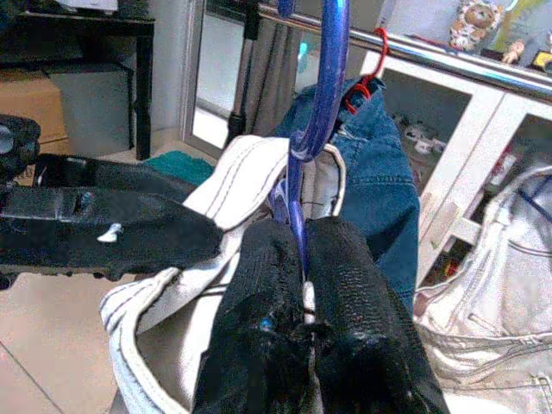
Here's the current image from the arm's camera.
[request] Point (147, 261) and point (528, 272): which of them is farther from the lens?
[reply] point (528, 272)
[request] how far away is point (488, 230) from the camera in this shot
Give it in millimetres. A rough figure will do.
[reply] 443
[request] 200 mm — is point (249, 22) closer than that to the camera?
[reply] No.
[request] Which is farther out, point (298, 216) or point (439, 263)?
[reply] point (439, 263)
[request] please estimate depth for point (152, 278)
Give it in millimetres. A rough figure will do.
[reply] 116
[request] What distance separates point (152, 278) from point (439, 263) (millimetres)? A rough figure will do.
[reply] 1005
